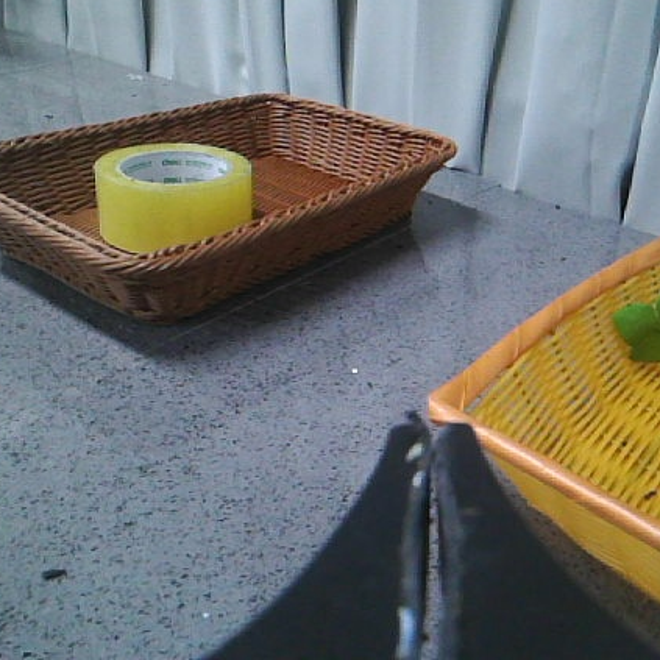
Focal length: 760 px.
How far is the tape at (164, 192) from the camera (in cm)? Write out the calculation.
Real span ≈ 10.7 cm
Edges: (97, 203), (252, 187)
Span in pixels = √((252 − 97)² + (203 − 187)²) = 156 px
Distance = focal length × real span ÷ span in pixels = 760 × 10.7 ÷ 156 = 52.1 cm
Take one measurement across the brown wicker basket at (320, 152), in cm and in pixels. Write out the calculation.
Real span ≈ 32.8 cm
Edges: (1, 247), (443, 164)
Span in pixels = √((443 − 1)² + (247 − 164)²) = 450 px
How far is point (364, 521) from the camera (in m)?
0.084
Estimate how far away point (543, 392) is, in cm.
38.8
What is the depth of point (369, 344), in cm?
49.0
